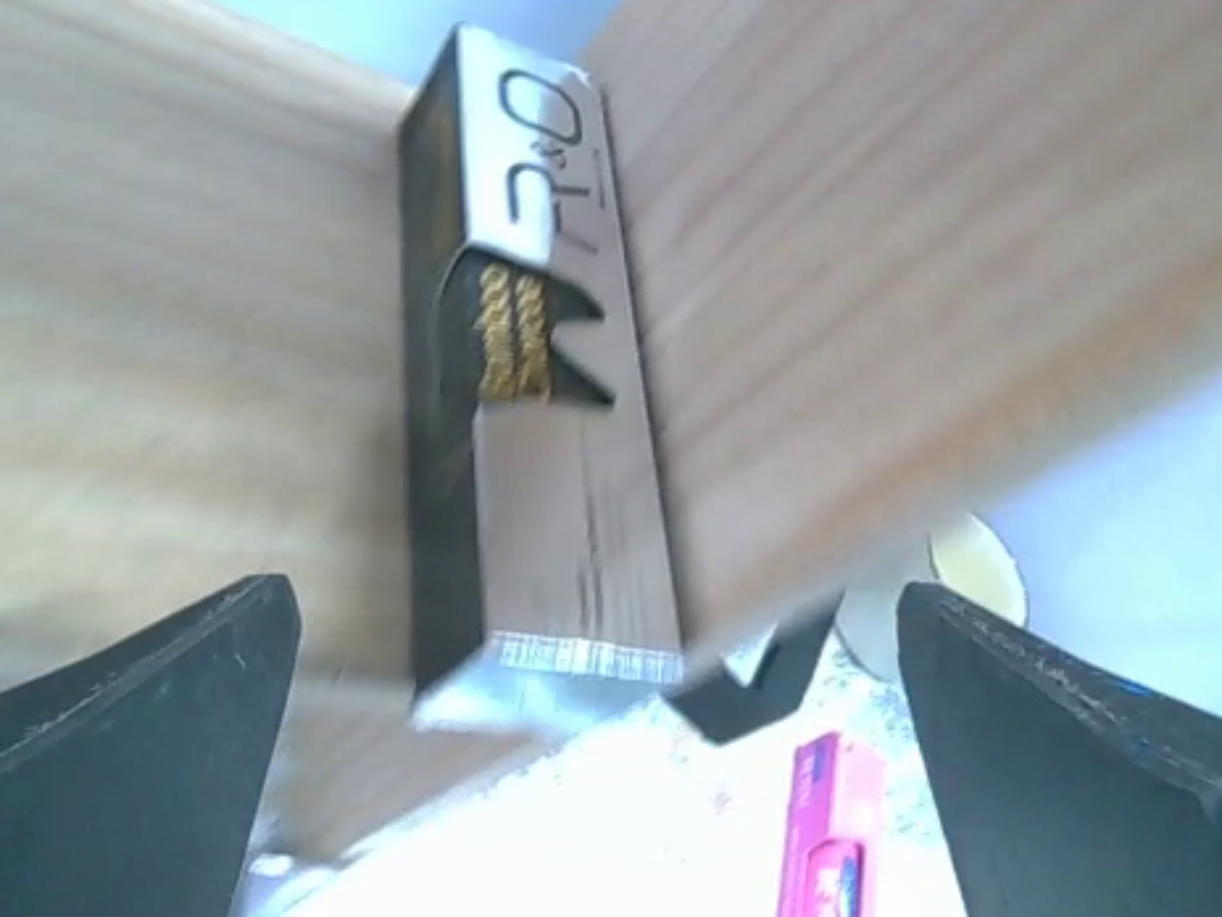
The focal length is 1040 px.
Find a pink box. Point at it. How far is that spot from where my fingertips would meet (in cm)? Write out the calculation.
Where the fingertips would meet: at (593, 604), depth ≈ 14.9 cm
Pink box: at (838, 799), depth ≈ 53.5 cm
Ahead = object depth - fingertip depth = 53.5 - 14.9 = 38.6 cm
Right of the fingertips ≈ 12.3 cm
Down from the fingertips ≈ 14.8 cm
Distance = sqrt(ahead^2 + right^2 + down^2) = sqrt(38.6^2 + 12.3^2 + 14.8^2) = 43.1 cm
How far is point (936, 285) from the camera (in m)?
0.185
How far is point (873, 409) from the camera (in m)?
0.192
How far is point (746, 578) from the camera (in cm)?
21.2
